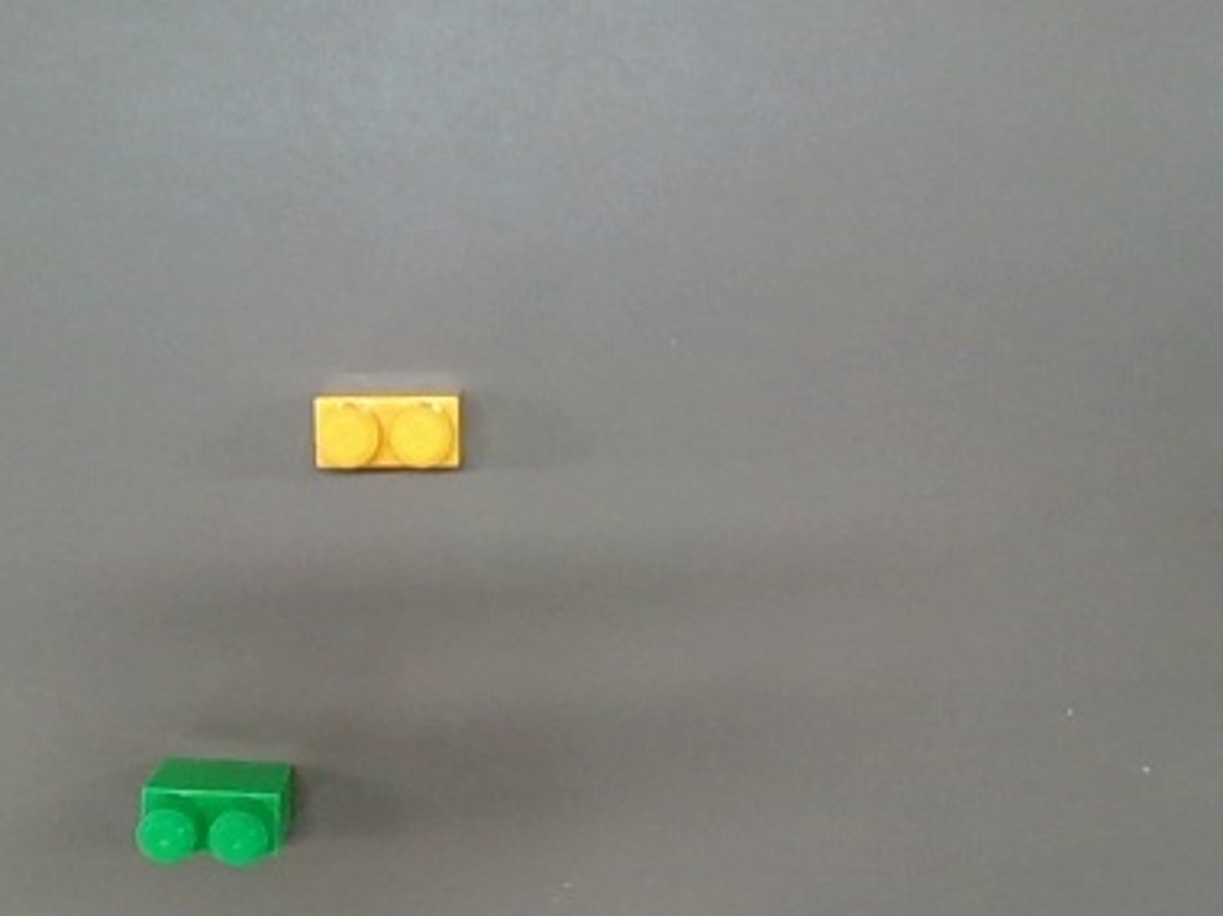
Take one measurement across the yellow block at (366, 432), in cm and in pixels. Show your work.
Physical span ≈ 6.2 cm
Edge pixels: (314, 432), (459, 432)
Apparent span = 459 - 314 = 145 px
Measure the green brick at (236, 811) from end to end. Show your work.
Physical span ≈ 6.8 cm
Edge pixels: (140, 811), (292, 811)
Apparent span = 292 - 140 = 152 px
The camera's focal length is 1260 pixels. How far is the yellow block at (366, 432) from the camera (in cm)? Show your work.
Distance = focal length · physical span / apparent span = 1260 · 6.2 / 145 = 53.9 cm
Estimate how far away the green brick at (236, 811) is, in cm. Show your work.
Distance = focal length · physical span / apparent span = 1260 · 6.8 / 152 = 56.4 cm
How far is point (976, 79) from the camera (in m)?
0.570
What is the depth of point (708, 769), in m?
0.624
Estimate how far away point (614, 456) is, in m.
0.593
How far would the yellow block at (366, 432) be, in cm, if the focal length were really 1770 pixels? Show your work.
Distance = focal length · physical span / apparent span = 1770 · 6.2 / 145 = 75.7 cm
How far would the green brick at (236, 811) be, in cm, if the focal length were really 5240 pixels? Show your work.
Distance = focal length · physical span / apparent span = 5240 · 6.8 / 152 = 234.4 cm
